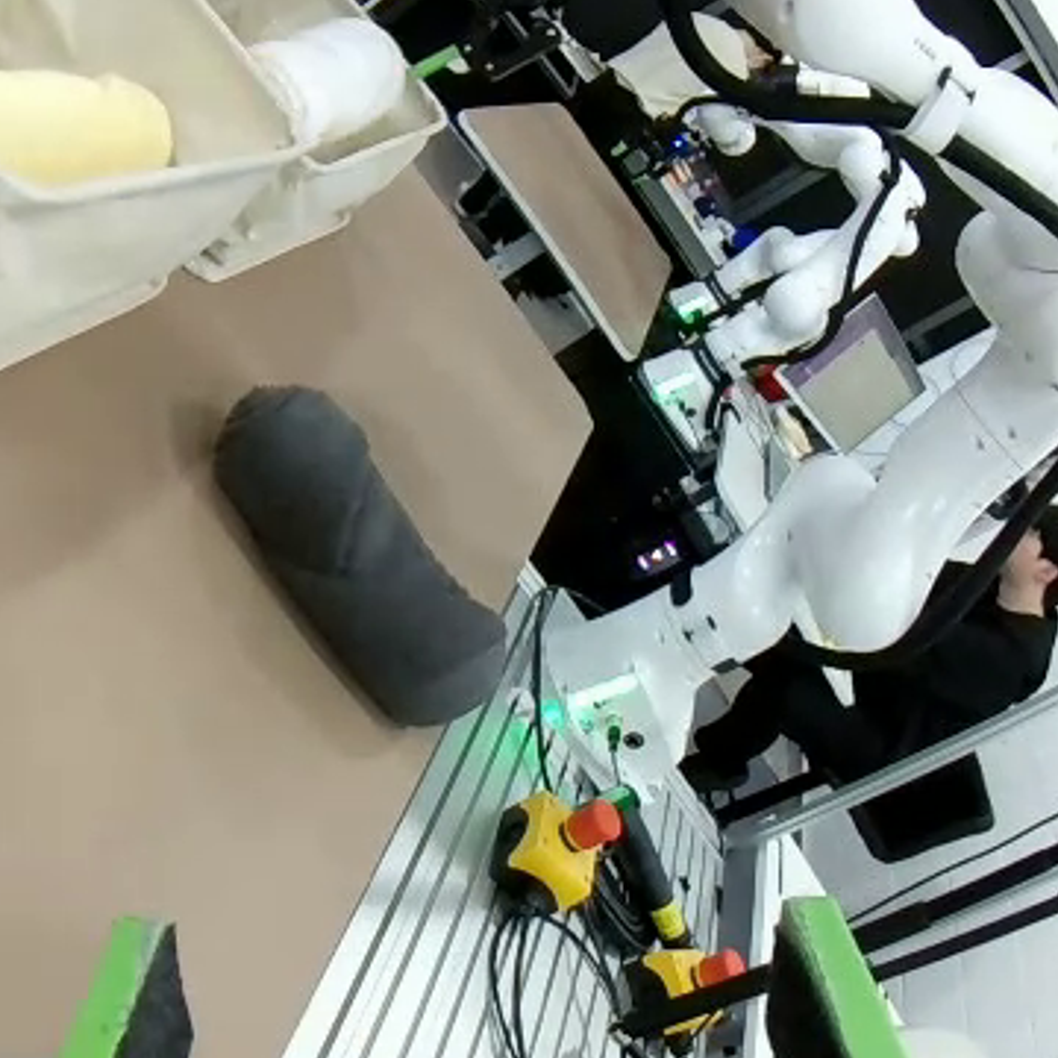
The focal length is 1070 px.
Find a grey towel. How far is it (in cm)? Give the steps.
Location: (354, 548)
Edge pixels: (240, 401), (467, 709)
Size in pixels = sqrt((467 - 240)**2 + (709 - 401)**2) = 383 px
Physical size ~ 20.8 cm
Depth = focal length * physical size / size in pixels = 1070 * 20.8 / 383 = 58.1 cm
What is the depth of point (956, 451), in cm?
83.9
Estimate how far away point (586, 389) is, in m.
2.03
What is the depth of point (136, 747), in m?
0.44
